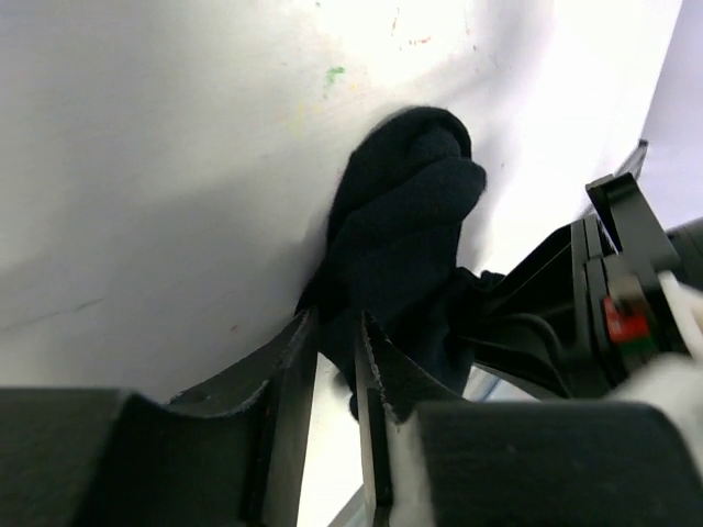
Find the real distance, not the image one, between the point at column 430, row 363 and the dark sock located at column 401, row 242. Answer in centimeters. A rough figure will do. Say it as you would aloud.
Six centimetres

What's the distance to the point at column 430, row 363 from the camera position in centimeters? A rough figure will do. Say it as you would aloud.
Eighteen centimetres

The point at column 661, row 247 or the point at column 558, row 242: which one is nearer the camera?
The point at column 661, row 247

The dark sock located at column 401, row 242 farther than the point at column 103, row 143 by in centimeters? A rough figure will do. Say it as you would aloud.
Nine centimetres

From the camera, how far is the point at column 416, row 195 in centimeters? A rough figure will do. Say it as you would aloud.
Fifteen centimetres

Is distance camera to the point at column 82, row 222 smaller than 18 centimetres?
Yes

